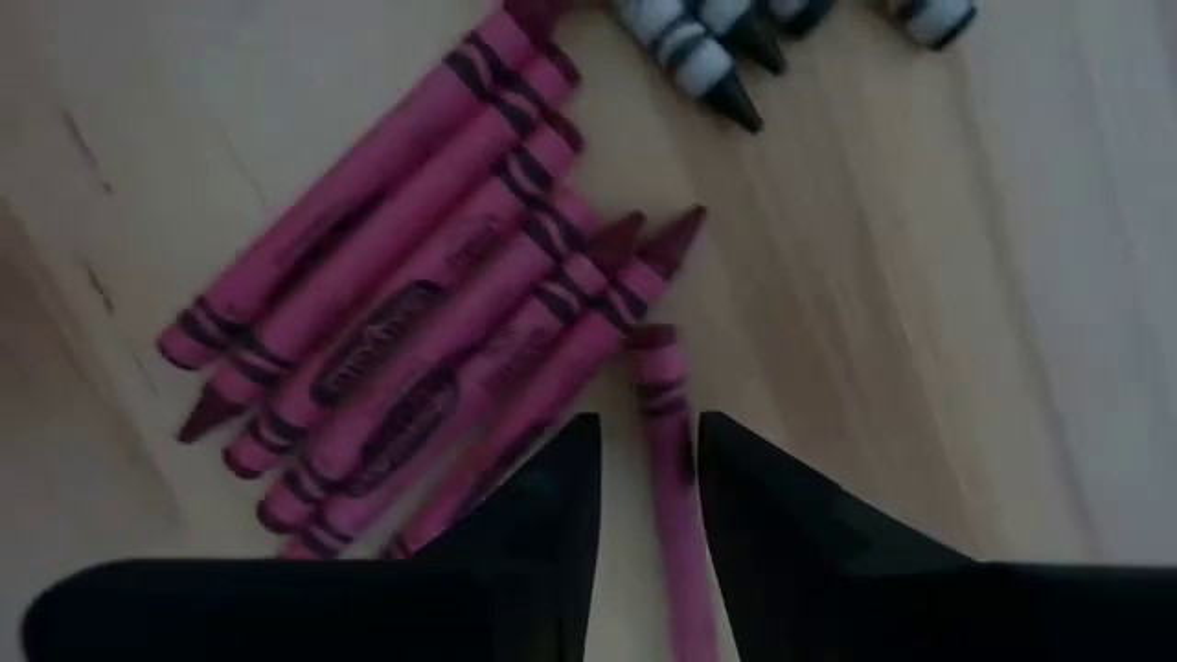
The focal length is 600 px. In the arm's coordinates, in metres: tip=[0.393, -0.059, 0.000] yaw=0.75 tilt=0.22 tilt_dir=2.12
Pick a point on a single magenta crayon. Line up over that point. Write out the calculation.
Single magenta crayon: at (666, 458)
Spot straight below the gripper: (654, 433)
Offset right in the image ≈ 0.003 m
Offset up in the image ≈ -0.006 m
Image right, in the arm's axes = (cos(yaw), sin(yaw)) = (cos(0.75), sin(0.75)) = (0.732, 0.682)
Image up, in the arm's axes = (-sin(yaw), cos(yaw)) = (-0.682, 0.732)
Move = offset right × image right + offset up × image up = 0.003 × (0.732, 0.682) + (-0.006) × (-0.682, 0.732) = (0.006, -0.002) m
Target = tip + move = (0.393, -0.059) + (0.006, -0.002) = (0.399, -0.061) m
Length of the move = √(0.006² + (-0.002)²) = 0.006 m
Lined up before moving (within 0.02 m)? 0.006 < 0.02, so yes
